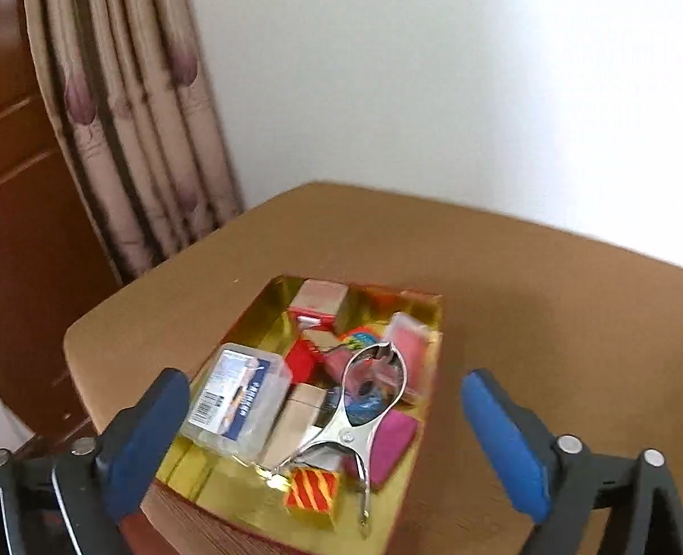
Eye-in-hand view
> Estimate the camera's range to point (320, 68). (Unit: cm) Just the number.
60.3
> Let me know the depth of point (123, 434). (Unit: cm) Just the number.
7.4
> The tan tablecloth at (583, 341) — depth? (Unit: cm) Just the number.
32.8
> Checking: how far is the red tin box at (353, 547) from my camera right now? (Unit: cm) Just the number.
20.1
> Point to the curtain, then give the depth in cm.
(129, 116), 70.8cm
